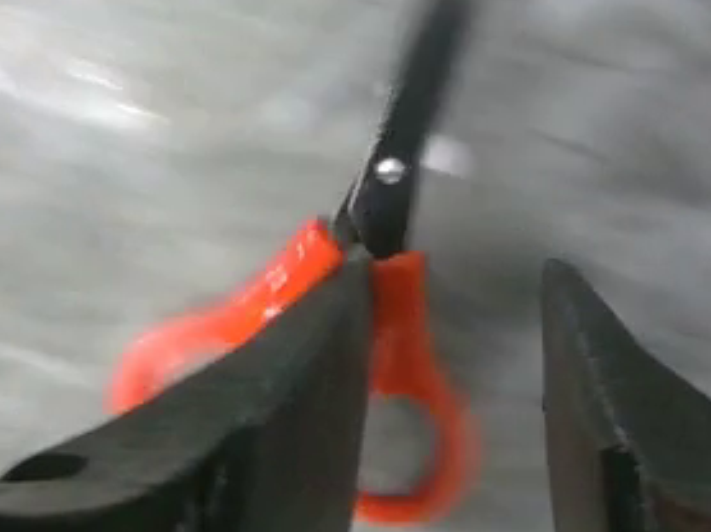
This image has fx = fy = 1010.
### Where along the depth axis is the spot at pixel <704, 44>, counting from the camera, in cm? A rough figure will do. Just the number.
14

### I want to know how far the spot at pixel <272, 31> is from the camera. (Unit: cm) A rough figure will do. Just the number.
14

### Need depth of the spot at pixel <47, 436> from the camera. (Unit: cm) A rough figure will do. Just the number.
17

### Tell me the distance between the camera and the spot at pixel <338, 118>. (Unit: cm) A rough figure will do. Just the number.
14

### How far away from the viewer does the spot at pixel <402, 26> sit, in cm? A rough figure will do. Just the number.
14

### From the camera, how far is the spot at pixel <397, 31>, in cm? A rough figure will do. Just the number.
14

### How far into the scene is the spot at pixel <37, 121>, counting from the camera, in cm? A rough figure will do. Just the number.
15

